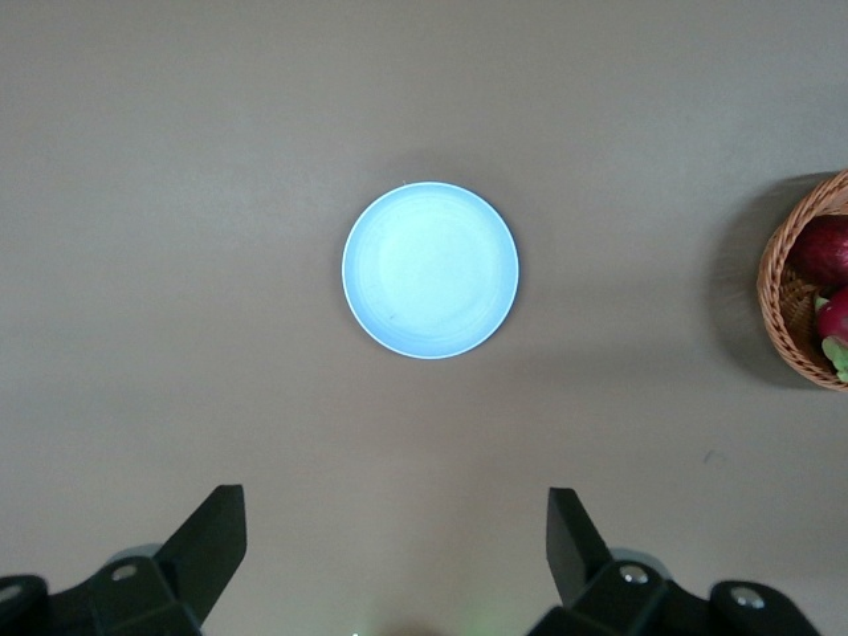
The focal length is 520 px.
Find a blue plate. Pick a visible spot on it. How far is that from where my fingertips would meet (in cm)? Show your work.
Where the fingertips would meet: pixel (396, 517), depth ≈ 16.4 cm
Blue plate: pixel (431, 257), depth ≈ 59.5 cm
Ahead = object depth - fingertip depth = 59.5 - 16.4 = 43.1 cm
Right of the fingertips ≈ 1.4 cm
Down from the fingertips ≈ -13.9 cm
Straight-line distance = √(ahead² + right² + down²) = √(43.1² + 1.4² + (-13.9)²) = 45.3 cm
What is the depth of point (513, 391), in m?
0.63
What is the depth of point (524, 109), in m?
0.57
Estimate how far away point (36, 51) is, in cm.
57.5
